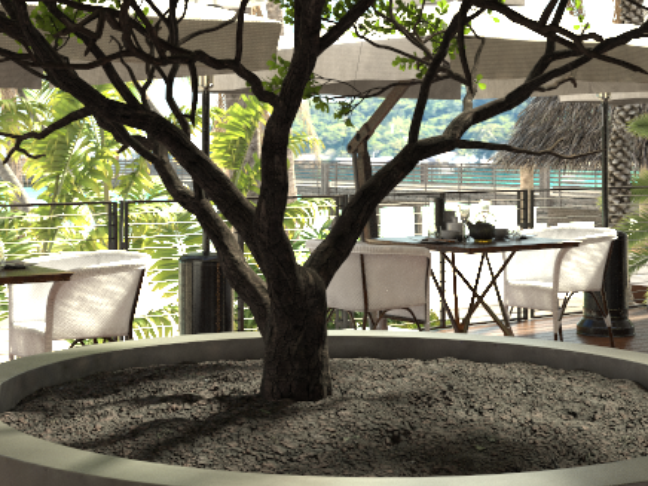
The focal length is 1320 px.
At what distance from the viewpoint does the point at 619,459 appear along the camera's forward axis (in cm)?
216

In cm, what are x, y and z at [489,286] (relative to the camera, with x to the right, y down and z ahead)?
(101, 26, 817)

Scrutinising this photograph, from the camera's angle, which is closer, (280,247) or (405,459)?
(405,459)

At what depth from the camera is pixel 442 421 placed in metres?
2.32

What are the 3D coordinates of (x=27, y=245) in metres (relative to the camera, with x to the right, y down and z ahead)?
(-3.00, 0.03, 13.26)

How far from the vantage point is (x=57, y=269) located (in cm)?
609

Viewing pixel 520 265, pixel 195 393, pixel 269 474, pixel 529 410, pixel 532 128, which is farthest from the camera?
pixel 532 128

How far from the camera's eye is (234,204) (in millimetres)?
2555

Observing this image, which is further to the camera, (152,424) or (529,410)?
(529,410)

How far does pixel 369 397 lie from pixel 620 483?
70 centimetres

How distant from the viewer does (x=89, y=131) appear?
48.2 feet

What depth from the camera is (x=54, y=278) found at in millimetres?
5913

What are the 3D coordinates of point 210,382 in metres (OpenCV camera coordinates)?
(-0.24, 0.29, 2.74)

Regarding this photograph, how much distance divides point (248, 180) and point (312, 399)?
12012mm

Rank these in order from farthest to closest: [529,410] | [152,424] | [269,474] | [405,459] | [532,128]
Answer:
1. [532,128]
2. [529,410]
3. [152,424]
4. [405,459]
5. [269,474]

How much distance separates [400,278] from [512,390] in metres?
4.76

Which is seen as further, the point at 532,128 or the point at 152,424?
the point at 532,128

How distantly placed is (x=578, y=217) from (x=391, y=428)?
41675 millimetres

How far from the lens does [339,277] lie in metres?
7.38

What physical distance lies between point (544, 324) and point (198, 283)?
11.6ft

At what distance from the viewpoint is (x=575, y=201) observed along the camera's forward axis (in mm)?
41529

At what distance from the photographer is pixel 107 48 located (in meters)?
5.26

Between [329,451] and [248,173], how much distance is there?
1254cm
